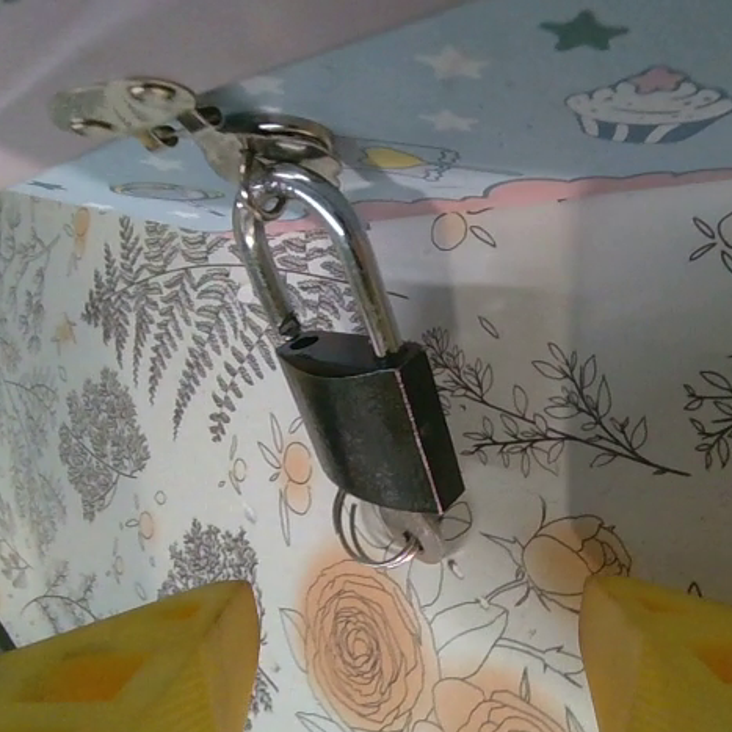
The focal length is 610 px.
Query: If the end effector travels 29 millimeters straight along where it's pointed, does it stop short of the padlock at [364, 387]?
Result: No
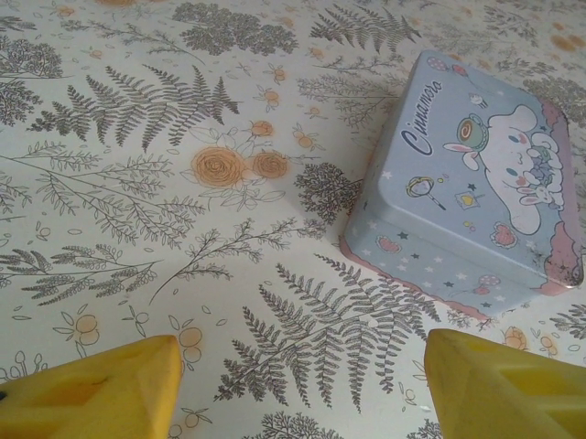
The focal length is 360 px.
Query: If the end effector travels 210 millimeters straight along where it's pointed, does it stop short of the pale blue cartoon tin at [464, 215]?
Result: No
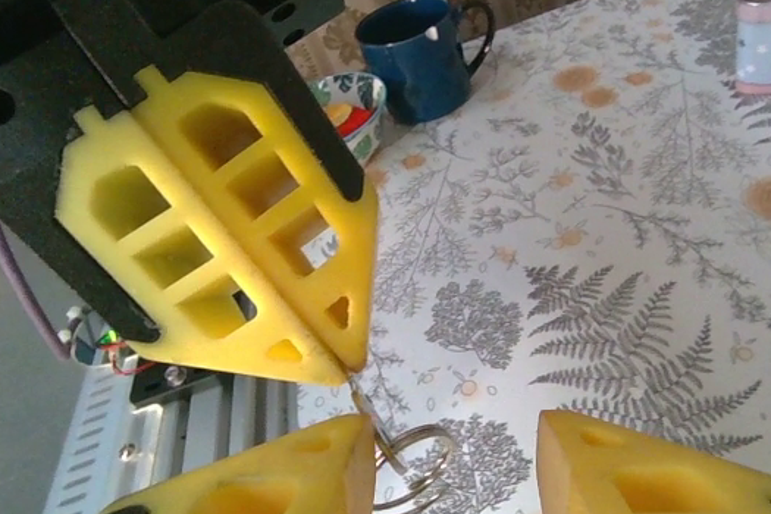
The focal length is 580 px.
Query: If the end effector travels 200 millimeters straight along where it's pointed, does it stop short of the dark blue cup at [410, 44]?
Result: Yes
